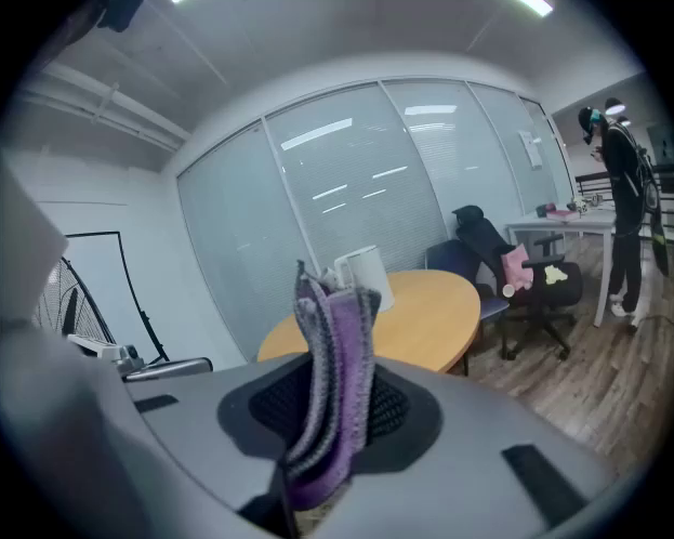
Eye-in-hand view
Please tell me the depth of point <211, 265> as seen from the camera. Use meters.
1.277 m
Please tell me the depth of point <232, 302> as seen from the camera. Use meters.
1.326 m
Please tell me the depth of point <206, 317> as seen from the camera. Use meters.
1.222 m
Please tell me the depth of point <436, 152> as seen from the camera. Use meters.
1.069 m
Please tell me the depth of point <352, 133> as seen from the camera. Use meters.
1.082 m
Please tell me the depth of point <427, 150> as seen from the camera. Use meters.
1.072 m
